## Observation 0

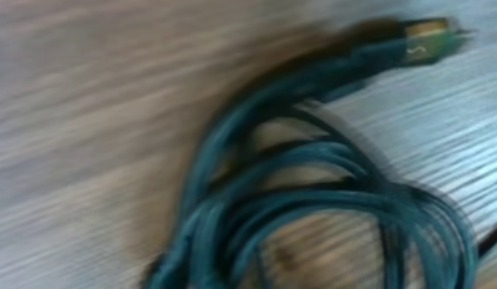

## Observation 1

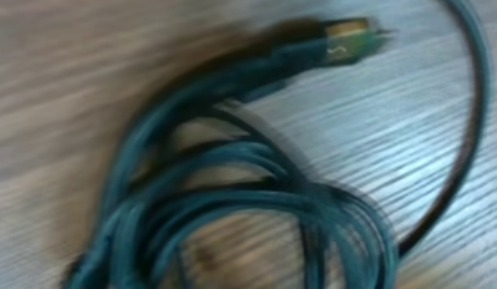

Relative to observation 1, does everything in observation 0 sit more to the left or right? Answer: right
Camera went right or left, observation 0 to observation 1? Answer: right
